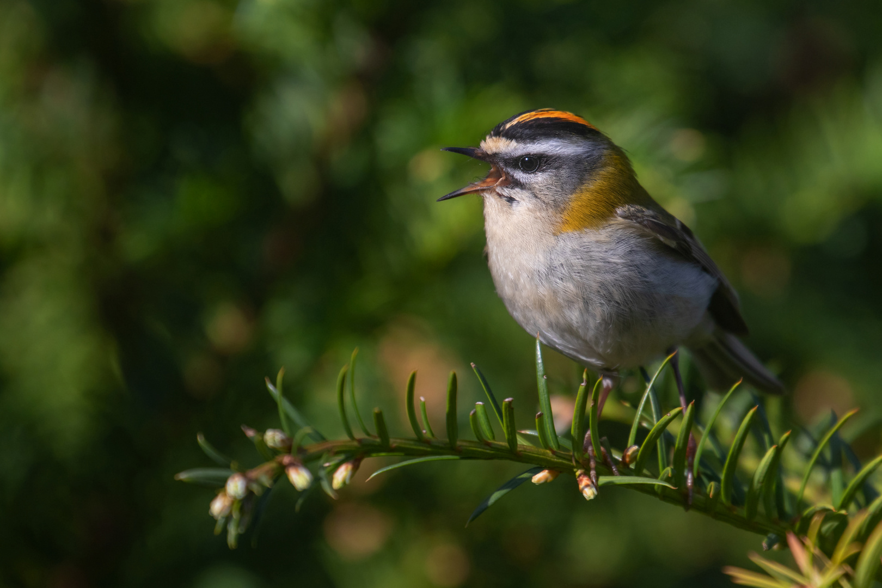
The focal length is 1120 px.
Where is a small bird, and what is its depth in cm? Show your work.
Position in the image: (602, 256)
Edge pixels: (483, 140), (779, 391)
Size in the image = sqrt((779 - 483)^2 + (391 - 140)^2) = 388 px
Physical size ≈ 8.6 cm
Distance = focal length * physical size / size in the image = 1120 * 8.6 / 388 = 24.8 cm
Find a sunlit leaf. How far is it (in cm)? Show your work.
Position in the image: (545, 399)
Edge pixels: (536, 337), (553, 448)
Size in the image = sqrt((553 - 536)^2 + (448 - 337)^2) = 112 px
Physical size ≈ 1.8 cm
Distance = focal length * physical size / size in the image = 1120 * 1.8 / 112 = 18.0 cm
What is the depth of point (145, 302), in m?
0.234
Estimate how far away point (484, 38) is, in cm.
25.5
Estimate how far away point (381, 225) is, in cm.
23.3
